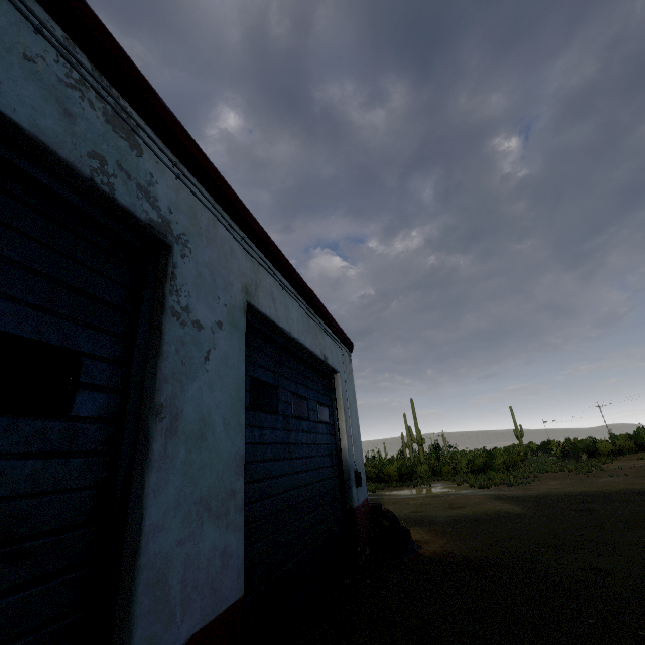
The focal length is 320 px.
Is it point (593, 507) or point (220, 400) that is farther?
point (593, 507)

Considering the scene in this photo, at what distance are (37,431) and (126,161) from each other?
163cm

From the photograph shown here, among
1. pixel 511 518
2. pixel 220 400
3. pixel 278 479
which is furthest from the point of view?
pixel 511 518

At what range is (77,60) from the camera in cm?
182

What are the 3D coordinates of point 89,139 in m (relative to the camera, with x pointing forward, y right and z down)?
(1.81, -1.31, -1.03)

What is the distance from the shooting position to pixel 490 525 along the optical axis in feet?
26.4

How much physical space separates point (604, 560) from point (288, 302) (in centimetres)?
642

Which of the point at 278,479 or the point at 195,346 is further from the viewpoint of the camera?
the point at 278,479

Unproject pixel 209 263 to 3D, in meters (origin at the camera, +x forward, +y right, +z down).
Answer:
(2.73, -0.96, -0.50)

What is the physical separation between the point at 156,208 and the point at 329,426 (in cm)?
450

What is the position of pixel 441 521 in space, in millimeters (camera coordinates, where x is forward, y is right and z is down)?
(9258, 3428, 5714)

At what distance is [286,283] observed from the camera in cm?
449

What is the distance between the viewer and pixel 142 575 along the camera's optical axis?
162 cm

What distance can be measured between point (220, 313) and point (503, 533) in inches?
318

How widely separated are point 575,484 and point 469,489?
15.8 feet

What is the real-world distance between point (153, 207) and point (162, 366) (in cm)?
109

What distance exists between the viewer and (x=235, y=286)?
10.1 ft

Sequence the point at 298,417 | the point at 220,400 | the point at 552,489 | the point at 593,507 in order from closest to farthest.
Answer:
1. the point at 220,400
2. the point at 298,417
3. the point at 593,507
4. the point at 552,489

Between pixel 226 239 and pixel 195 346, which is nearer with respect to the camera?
pixel 195 346

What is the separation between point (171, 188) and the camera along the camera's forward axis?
2.44 metres

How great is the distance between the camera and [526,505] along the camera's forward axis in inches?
407

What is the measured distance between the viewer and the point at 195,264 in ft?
8.32

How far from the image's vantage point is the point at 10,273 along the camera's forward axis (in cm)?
147
